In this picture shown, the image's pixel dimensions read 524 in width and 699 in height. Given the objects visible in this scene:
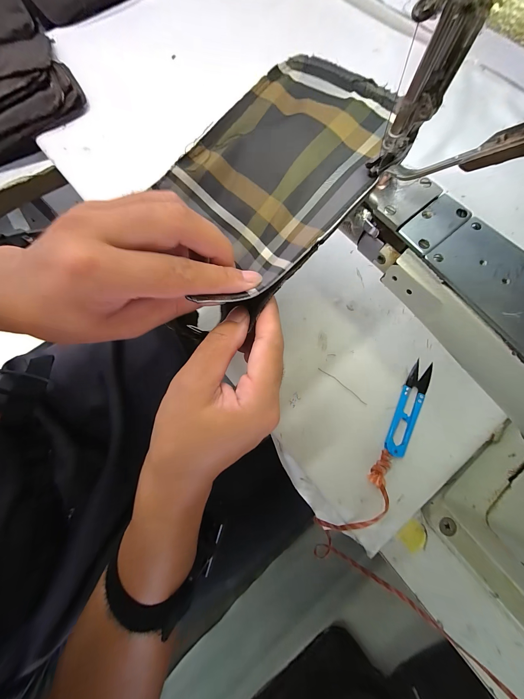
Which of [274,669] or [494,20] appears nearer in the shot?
[494,20]

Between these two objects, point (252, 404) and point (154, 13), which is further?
point (154, 13)

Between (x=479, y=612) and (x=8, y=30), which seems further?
(x=8, y=30)

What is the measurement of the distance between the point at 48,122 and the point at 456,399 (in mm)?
626

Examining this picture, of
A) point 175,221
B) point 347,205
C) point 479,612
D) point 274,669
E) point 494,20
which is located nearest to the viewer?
point 494,20

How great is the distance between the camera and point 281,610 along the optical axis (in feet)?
1.604

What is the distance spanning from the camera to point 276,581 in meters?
0.579

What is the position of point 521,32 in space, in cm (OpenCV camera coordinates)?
(7.8, -9.5, 7.5)

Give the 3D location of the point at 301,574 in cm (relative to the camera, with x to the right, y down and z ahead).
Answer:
(8.5, 48.0, 53.5)

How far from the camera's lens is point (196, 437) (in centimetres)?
14.6

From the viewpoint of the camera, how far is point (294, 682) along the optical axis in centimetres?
35.6

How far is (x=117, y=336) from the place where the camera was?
164 millimetres

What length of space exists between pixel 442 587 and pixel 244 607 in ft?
1.787

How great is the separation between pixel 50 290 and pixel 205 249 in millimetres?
81

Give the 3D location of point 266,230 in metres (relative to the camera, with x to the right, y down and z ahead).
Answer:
(0.003, -0.081, 0.171)

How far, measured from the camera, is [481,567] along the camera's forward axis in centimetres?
22.6

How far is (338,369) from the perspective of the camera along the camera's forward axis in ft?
0.864

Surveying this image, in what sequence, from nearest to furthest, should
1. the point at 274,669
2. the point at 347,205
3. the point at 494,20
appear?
the point at 494,20 → the point at 347,205 → the point at 274,669

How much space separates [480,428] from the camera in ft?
0.804

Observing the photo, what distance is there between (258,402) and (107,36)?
0.715 meters

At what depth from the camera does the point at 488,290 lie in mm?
137

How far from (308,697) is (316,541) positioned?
272mm

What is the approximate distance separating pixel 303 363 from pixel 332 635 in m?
0.428
